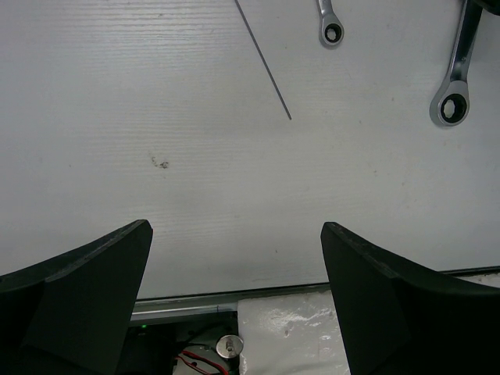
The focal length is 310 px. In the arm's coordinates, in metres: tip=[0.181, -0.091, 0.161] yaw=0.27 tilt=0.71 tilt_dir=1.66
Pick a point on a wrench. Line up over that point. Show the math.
Wrench: at (330, 27)
Spot straight below the gripper: (218, 180)
Offset right in the picture ≈ 0.105 m
Offset up in the picture ≈ 0.140 m
Picture right, in the arm's axes = (cos(yaw), sin(yaw)) = (cos(0.27), sin(0.27)) = (0.964, 0.267)
Picture up, in the arm's axes = (-sin(yaw), cos(yaw)) = (-0.267, 0.964)
Move = offset right × picture right + offset up × picture up = 0.105 × (0.964, 0.267) + 0.140 × (-0.267, 0.964) = (0.064, 0.163) m
New position = tip + move = (0.181, -0.091) + (0.064, 0.163) = (0.245, 0.072) m
Length of the move = √(0.064² + 0.163²) = 0.175 m
Lined up before the move (within 0.02 m)? 0.175 ≥ 0.02, so no
